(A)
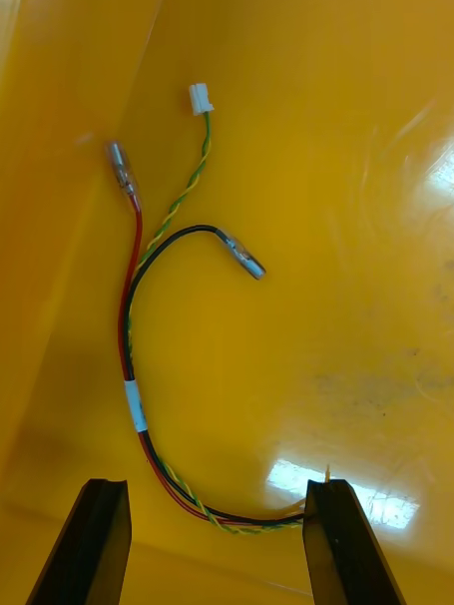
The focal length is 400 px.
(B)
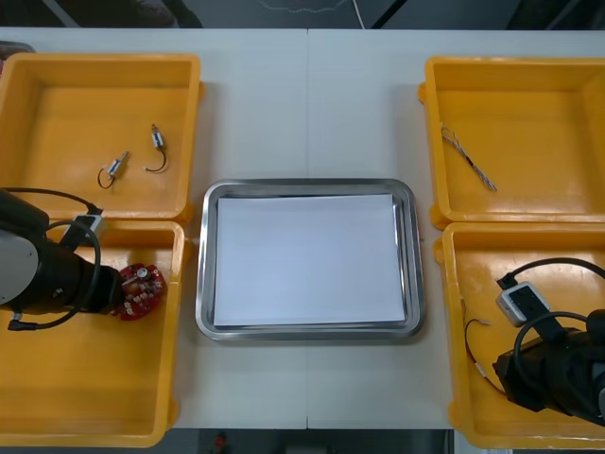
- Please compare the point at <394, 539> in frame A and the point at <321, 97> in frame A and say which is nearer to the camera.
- the point at <321, 97> in frame A
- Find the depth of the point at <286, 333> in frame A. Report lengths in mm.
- ~149mm
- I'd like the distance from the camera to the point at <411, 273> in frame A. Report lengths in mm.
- ~144mm
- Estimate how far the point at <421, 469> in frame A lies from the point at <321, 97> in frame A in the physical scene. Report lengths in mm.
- ~155mm
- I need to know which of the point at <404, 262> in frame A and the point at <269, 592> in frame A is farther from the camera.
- the point at <269, 592> in frame A
